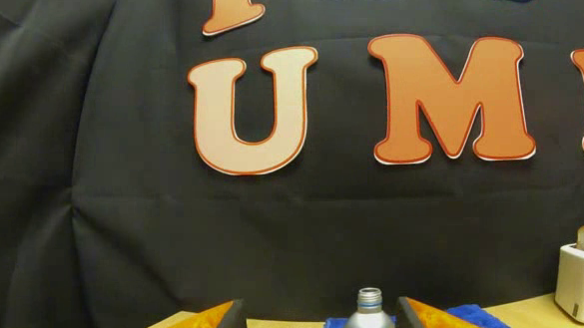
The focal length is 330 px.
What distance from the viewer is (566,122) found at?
1.852ft

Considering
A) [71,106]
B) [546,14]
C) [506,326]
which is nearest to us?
[506,326]

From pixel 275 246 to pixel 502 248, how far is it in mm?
540

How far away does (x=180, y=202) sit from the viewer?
0.775 metres

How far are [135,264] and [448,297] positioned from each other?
0.825 meters

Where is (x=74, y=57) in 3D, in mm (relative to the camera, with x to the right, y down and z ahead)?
(-701, -383, 792)

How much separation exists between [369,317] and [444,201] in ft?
1.414

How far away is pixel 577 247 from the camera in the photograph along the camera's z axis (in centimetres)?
47.8

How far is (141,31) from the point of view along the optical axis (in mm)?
864

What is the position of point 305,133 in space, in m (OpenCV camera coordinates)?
(0.031, -0.080, 0.721)

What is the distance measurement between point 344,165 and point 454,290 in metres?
0.429

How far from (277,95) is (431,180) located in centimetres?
42.2

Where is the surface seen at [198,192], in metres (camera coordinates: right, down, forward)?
(-0.234, 0.081, 0.767)

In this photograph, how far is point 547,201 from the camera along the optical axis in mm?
576

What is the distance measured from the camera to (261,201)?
0.732 meters

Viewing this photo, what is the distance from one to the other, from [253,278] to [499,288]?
609 mm

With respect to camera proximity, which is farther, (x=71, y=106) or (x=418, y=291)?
(x=71, y=106)

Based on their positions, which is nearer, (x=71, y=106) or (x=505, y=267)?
(x=505, y=267)

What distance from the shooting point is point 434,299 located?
0.631m

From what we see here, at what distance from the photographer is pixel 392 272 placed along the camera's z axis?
2.168 ft

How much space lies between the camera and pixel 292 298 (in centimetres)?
70.4

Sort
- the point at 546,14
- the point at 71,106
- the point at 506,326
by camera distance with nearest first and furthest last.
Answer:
the point at 506,326, the point at 546,14, the point at 71,106

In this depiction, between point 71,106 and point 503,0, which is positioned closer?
point 503,0
